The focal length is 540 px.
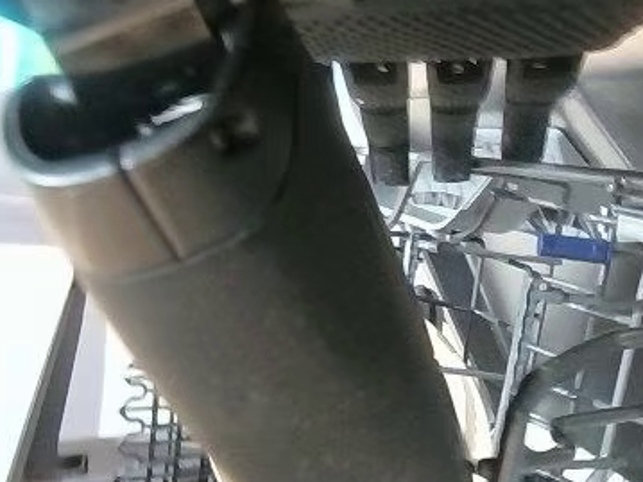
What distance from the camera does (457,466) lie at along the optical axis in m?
0.082

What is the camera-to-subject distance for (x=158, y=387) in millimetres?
69

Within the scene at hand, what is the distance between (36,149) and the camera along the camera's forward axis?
0.189ft

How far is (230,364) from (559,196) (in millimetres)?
167

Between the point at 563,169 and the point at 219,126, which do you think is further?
the point at 563,169

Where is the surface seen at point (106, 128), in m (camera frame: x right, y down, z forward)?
(-0.021, -0.011, 0.059)

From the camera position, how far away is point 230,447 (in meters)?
0.071

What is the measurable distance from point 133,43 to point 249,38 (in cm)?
1.1

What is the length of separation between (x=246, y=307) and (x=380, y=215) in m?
0.022

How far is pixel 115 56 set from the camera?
0.057 meters

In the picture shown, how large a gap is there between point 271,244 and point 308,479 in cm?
3.6

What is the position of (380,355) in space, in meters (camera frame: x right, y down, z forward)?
(0.008, 0.014, 0.067)

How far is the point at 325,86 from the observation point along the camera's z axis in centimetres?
6.3

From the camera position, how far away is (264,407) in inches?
2.63

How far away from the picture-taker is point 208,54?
55mm

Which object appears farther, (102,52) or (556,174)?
(556,174)

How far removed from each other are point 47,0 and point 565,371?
12.3 cm

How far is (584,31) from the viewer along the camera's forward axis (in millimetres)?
66

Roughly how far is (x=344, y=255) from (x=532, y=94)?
8.6cm

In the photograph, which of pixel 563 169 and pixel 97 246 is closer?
pixel 97 246

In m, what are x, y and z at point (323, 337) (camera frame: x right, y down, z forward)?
(0.000, 0.011, 0.063)
